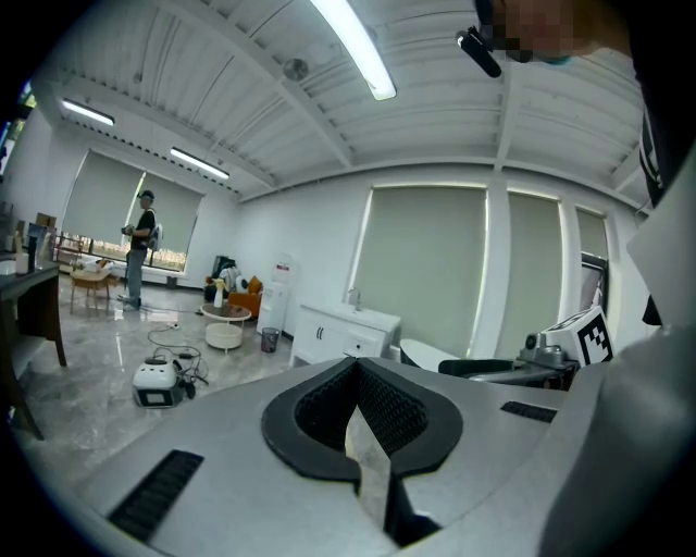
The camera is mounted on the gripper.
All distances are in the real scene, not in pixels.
straight-line distance pixel (x=243, y=296) to pixel (x=219, y=222) - 2.8 m
pixel (x=456, y=255) distance to camera - 1.7 m
pixel (x=328, y=250) depth (from camera) - 2.3 m
